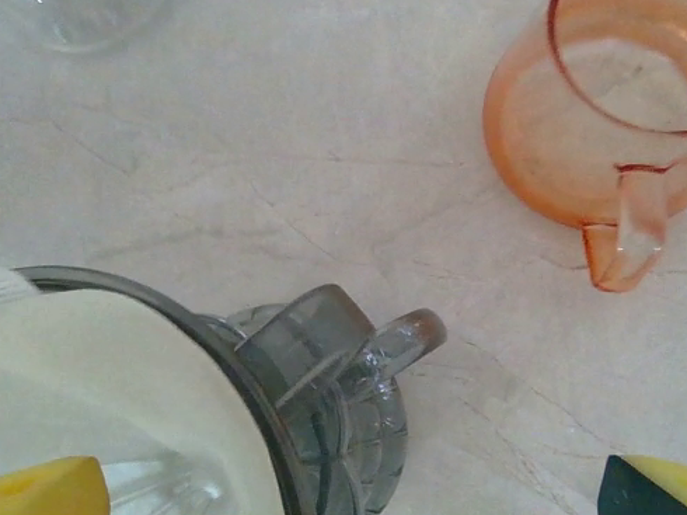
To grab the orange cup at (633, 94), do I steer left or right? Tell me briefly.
Pretty sure it's right.
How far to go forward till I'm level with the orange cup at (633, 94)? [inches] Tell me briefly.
Something like 7.8 inches.
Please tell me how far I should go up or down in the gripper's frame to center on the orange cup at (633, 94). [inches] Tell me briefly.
Should be 1.4 inches up.
